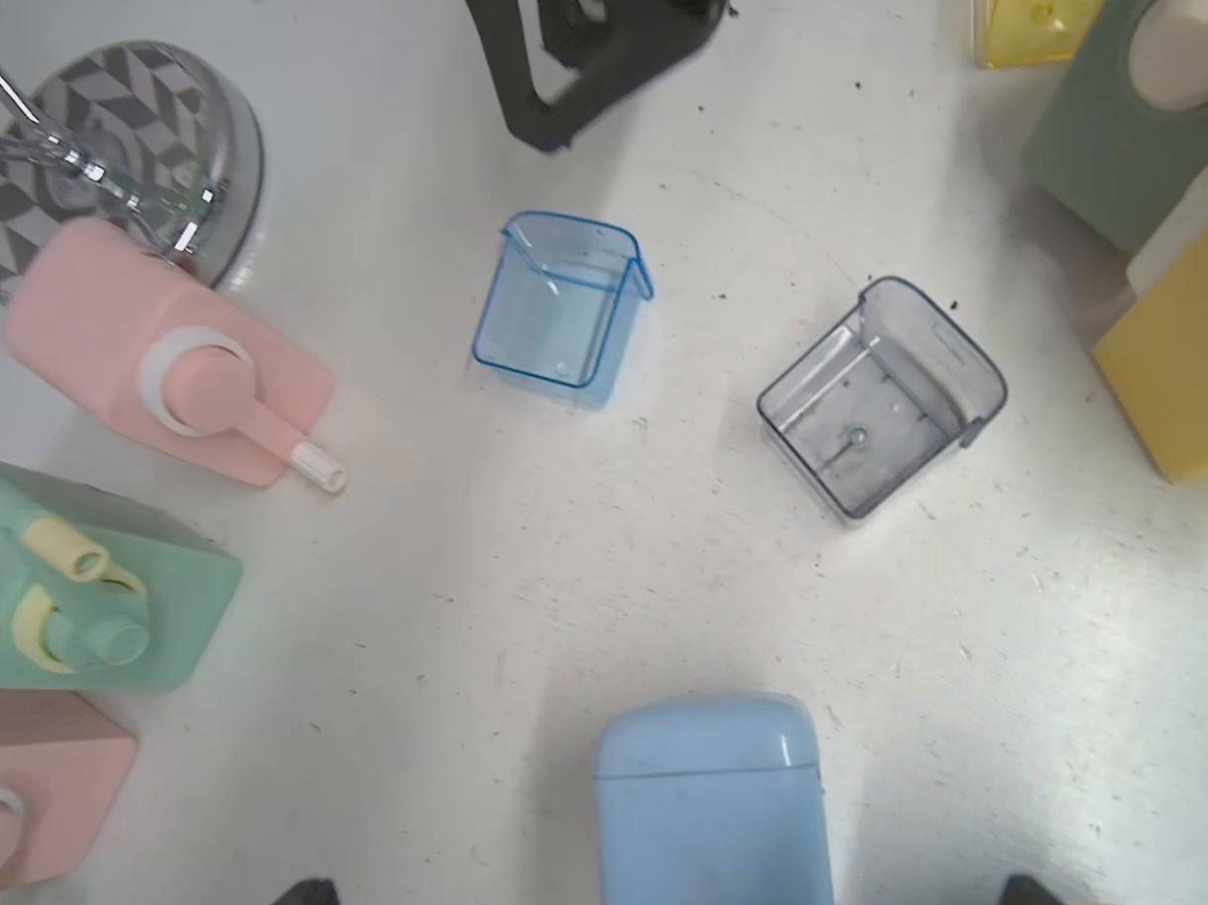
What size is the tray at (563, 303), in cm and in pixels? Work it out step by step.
Actual span ≈ 6.4 cm
Edges: (530, 378), (595, 221)
Apparent span = sqrt((595 - 530)^2 + (378 - 221)^2) = 170 px
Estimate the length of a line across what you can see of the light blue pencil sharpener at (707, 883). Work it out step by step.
Actual span ≈ 5.0 cm
Edges: (600, 889), (831, 877)
Apparent span = sqrt((831 - 600)^2 + (889 - 877)^2) = 231 px
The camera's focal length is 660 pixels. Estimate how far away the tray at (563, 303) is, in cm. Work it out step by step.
Depth = focal length * actual span / apparent span = 660 * 6.4 / 170 = 24.8 cm
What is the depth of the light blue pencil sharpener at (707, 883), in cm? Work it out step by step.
Depth = focal length * actual span / apparent span = 660 * 5.0 / 231 = 14.3 cm
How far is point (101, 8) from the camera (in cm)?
37.7
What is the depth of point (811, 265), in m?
0.25
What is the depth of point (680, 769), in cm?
14.8
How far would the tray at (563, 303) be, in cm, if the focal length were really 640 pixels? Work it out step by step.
Depth = focal length * actual span / apparent span = 640 * 6.4 / 170 = 24.1 cm
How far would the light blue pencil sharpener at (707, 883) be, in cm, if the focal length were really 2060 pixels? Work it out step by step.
Depth = focal length * actual span / apparent span = 2060 * 5.0 / 231 = 44.6 cm
